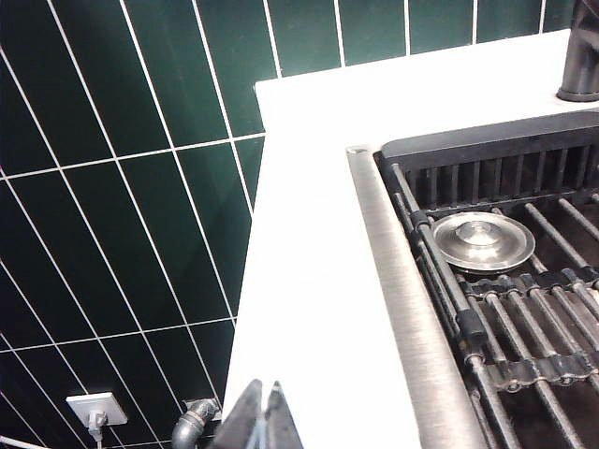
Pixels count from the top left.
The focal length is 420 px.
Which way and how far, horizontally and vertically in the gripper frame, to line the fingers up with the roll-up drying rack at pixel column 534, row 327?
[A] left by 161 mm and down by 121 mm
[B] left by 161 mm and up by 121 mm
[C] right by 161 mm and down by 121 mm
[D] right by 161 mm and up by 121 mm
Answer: [C] right by 161 mm and down by 121 mm
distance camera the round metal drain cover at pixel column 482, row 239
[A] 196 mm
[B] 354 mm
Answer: [B] 354 mm
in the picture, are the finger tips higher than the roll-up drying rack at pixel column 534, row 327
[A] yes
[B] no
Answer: [B] no
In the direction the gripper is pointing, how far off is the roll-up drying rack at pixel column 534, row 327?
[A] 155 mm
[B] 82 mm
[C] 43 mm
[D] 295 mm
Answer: [A] 155 mm
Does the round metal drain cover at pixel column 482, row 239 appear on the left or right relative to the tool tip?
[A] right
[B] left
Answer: [A] right
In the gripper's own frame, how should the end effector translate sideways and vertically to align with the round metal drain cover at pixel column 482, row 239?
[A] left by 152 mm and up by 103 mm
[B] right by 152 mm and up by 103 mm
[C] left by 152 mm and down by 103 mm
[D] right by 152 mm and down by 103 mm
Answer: [D] right by 152 mm and down by 103 mm
